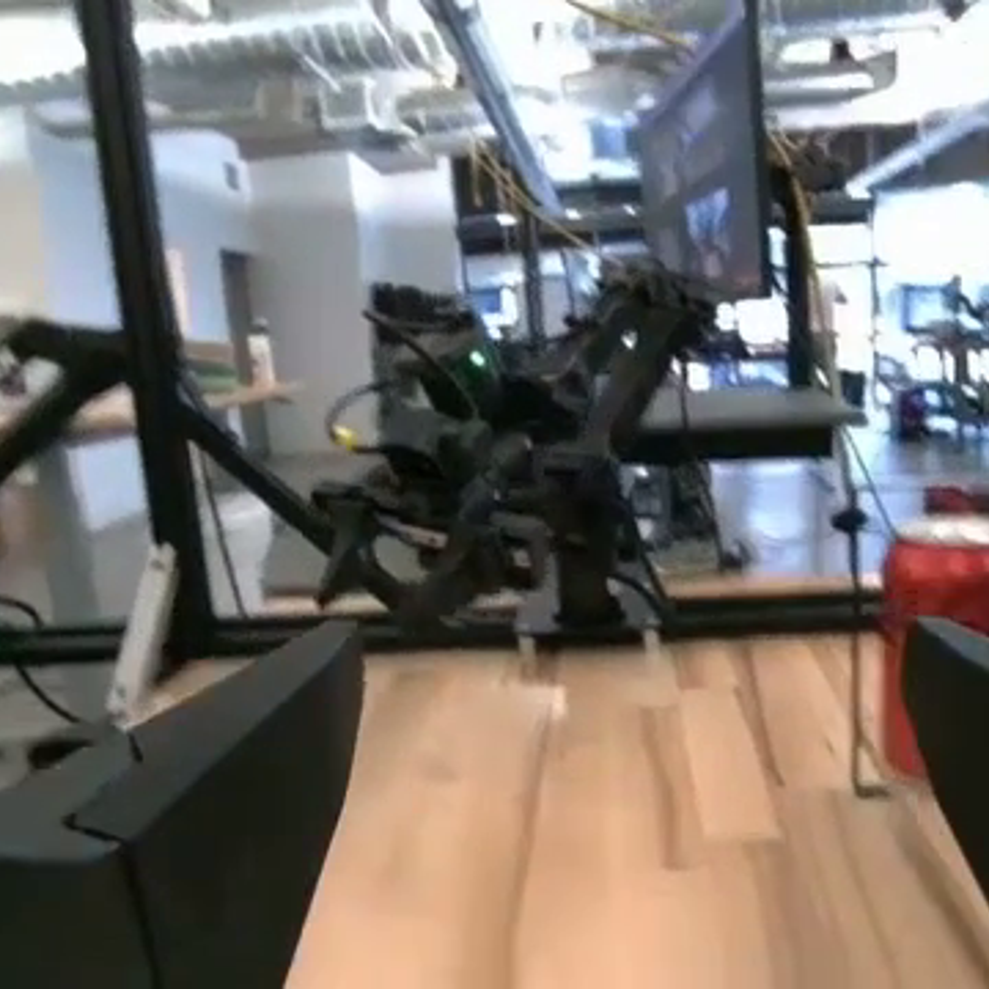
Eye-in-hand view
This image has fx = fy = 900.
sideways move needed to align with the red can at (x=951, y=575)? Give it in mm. right by 164
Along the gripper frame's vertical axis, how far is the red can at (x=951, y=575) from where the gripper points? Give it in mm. down by 116
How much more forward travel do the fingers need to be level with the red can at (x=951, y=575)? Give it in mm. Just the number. 266
